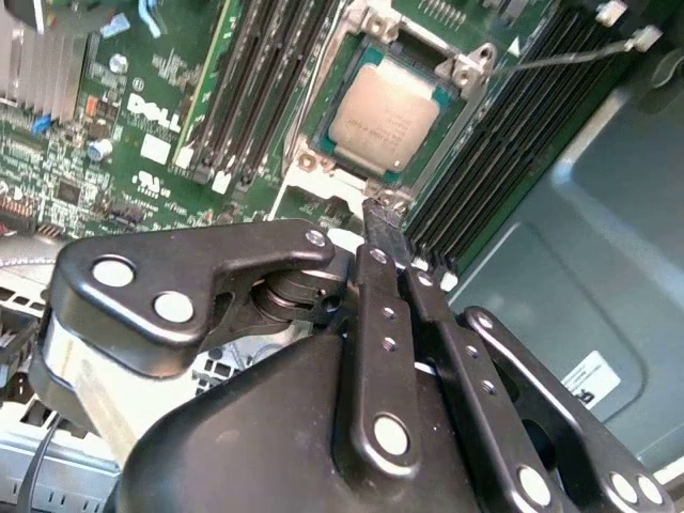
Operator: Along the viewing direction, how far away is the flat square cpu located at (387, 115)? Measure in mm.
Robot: 199 mm
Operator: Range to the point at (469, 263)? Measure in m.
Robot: 0.253 m
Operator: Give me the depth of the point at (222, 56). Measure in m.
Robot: 0.178 m
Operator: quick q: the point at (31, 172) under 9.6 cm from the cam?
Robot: no
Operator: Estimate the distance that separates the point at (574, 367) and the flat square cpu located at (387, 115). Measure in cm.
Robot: 13.4 cm
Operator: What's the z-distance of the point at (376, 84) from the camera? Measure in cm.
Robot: 19.2 cm
